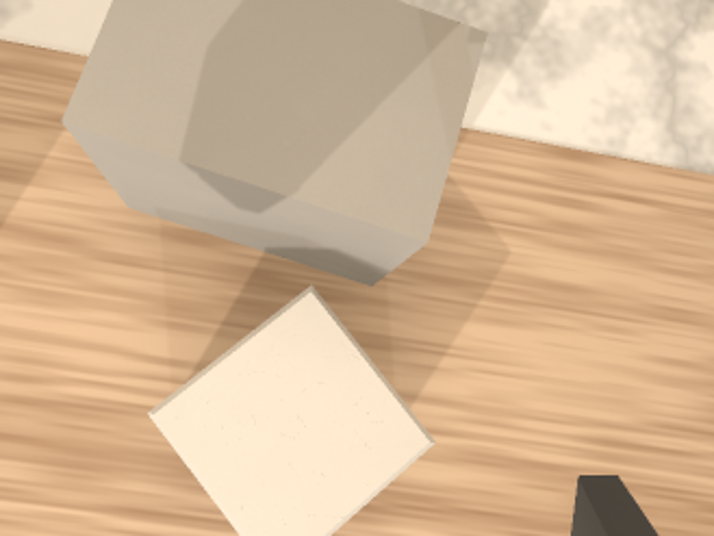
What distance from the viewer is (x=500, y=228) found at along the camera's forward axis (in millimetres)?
246

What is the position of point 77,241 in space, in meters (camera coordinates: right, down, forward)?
(-0.092, -0.009, 0.225)

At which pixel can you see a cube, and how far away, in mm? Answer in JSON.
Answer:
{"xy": [291, 432], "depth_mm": 175}

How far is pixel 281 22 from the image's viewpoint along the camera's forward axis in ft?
0.529

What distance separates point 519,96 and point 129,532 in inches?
7.91

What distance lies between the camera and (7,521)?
21.0 cm

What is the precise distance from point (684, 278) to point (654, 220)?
0.078 feet

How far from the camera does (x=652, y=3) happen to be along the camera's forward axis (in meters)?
0.271

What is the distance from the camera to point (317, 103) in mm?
159

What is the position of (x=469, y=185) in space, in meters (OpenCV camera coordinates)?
(0.041, -0.030, 0.247)

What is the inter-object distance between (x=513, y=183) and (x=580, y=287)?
1.74 inches

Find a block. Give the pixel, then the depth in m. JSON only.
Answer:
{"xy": [274, 103], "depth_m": 0.158}

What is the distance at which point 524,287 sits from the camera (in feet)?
0.802

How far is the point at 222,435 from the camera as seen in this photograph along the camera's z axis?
0.566 feet

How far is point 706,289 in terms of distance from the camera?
254 mm
